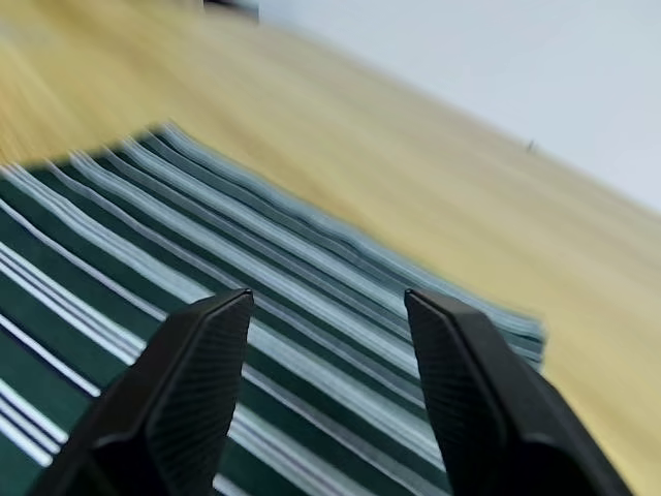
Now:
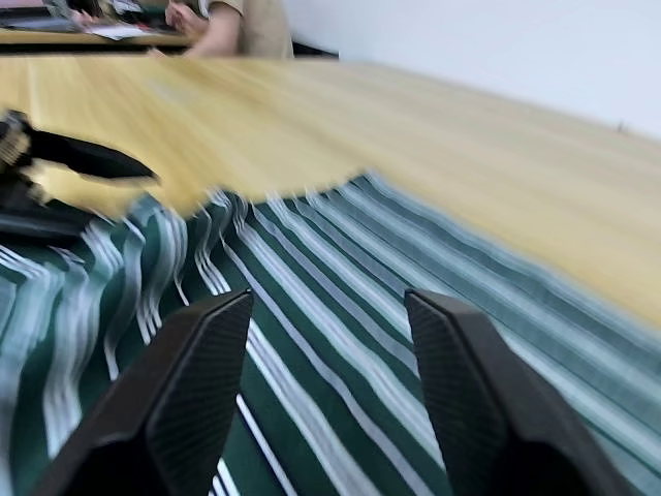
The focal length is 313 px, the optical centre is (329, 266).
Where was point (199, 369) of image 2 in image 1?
on the gripper
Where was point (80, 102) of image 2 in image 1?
out of view
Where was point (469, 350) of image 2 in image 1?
on the gripper
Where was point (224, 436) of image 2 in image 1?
on the gripper
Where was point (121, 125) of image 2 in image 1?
out of view
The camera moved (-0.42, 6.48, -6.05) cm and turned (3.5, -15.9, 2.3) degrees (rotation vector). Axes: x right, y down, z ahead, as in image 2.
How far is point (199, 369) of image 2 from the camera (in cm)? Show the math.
Match in image 1: it moves with the camera, so can't triangulate
Depth by eye ≈ 6.5 cm
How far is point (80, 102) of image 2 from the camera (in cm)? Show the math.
Match in image 1: out of view, so can't triangulate
Depth by eye ≈ 39.5 cm
